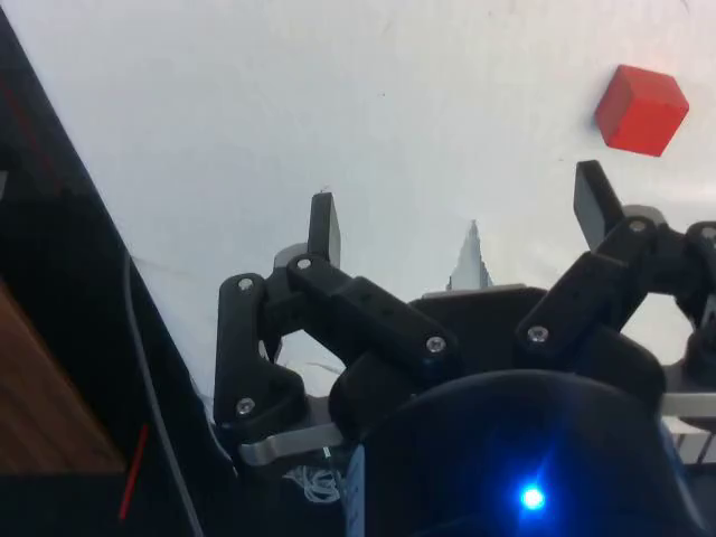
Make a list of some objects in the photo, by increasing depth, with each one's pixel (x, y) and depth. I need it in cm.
red cube: [640, 111], 53.8 cm
brown wooden board: [46, 427], 107.6 cm
red stick: [130, 484], 117.1 cm
red stick: [25, 124], 123.6 cm

